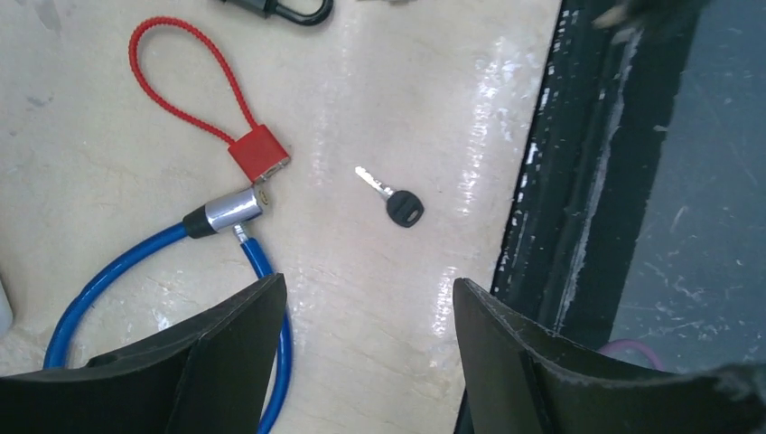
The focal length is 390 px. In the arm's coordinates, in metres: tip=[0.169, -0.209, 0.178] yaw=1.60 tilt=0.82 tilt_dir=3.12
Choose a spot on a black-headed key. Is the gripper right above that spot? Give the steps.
Black-headed key: pixel (406, 210)
Spot straight below the gripper: (365, 245)
Gap right in the image: about 0.032 m
Gap up in the image: about 0.029 m
Image right, in the arm's axes = (cos(yaw), sin(yaw)) = (cos(1.60), sin(1.60)) = (-0.029, 1.000)
Image up, in the arm's axes = (-sin(yaw), cos(yaw)) = (-1.000, -0.029)
Move = gap right * image right + gap up * image up = 0.032 * (-0.029, 1.000) + 0.029 * (-1.000, -0.029) = (-0.030, 0.031) m
Goal = tip + move = (0.169, -0.209) + (-0.030, 0.031) = (0.139, -0.178) m
Distance to move = sqrt((-0.030)^2 + 0.031^2) = 0.043 m
Lined up (within 0.02 m)? 0.043 >= 0.02, so no
